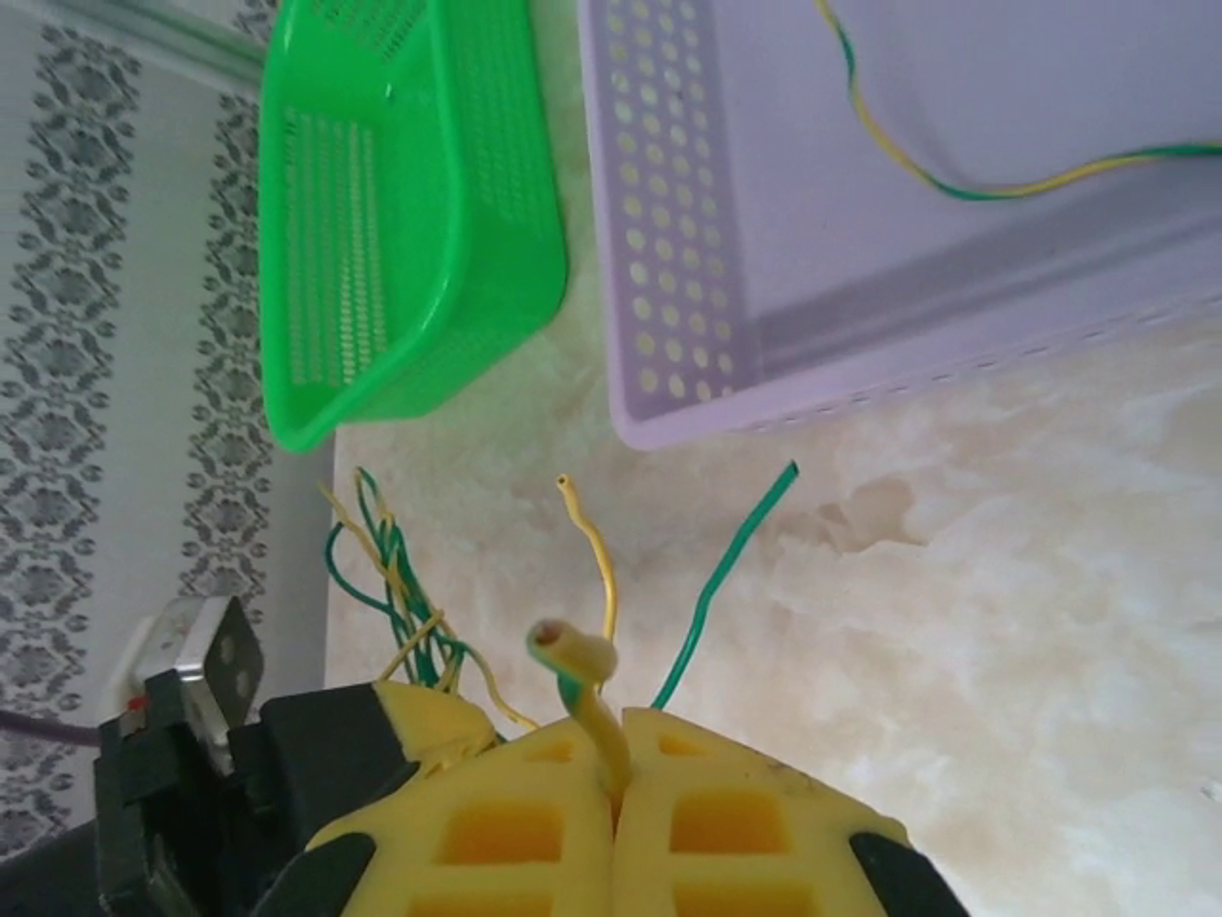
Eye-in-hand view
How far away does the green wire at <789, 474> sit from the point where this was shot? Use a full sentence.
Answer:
The green wire at <789, 474> is at a depth of 12.4 inches.
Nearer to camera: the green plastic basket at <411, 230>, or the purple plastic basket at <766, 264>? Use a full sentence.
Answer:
Out of the green plastic basket at <411, 230> and the purple plastic basket at <766, 264>, closest to the camera is the purple plastic basket.
